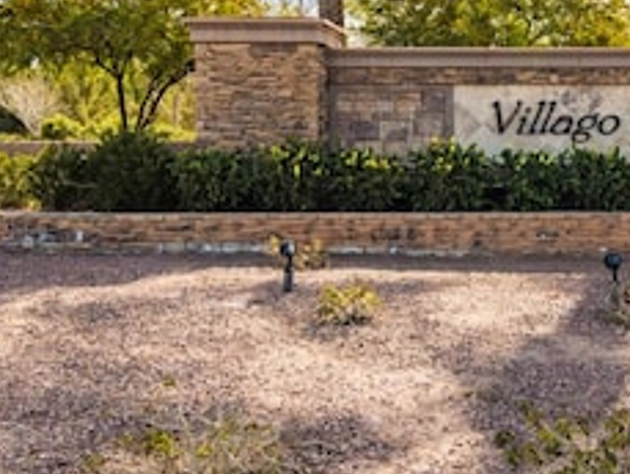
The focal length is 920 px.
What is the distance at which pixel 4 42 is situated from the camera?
15.6m

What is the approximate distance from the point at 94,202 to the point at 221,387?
5.95 meters

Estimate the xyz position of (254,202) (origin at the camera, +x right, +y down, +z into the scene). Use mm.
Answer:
(-646, -410, 10787)

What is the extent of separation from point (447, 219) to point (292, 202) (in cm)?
178

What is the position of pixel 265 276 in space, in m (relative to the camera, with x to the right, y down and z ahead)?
(-0.41, 0.35, 8.73)

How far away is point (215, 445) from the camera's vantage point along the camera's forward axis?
4311 mm

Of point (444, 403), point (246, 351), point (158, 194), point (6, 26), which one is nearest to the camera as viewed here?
point (444, 403)

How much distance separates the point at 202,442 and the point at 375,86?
7.81 meters

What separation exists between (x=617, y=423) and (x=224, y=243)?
6.89 meters

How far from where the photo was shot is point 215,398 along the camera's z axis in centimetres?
551

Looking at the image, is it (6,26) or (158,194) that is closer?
(158,194)

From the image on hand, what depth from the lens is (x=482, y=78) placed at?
1132cm

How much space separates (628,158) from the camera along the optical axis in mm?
10861

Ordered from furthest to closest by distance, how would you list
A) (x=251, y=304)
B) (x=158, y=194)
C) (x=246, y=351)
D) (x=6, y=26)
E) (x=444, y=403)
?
(x=6, y=26) > (x=158, y=194) > (x=251, y=304) > (x=246, y=351) > (x=444, y=403)

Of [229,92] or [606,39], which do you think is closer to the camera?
[229,92]

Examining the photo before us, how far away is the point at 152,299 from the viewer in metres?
7.96

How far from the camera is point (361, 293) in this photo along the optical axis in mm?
7293

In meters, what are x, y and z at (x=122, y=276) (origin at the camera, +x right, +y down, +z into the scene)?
(-1.71, 0.34, 9.04)

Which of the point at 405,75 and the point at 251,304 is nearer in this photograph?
the point at 251,304

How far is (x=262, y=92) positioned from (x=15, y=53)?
237 inches

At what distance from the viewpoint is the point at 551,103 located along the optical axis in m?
11.2

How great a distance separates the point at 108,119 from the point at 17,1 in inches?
321

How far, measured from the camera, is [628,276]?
327 inches
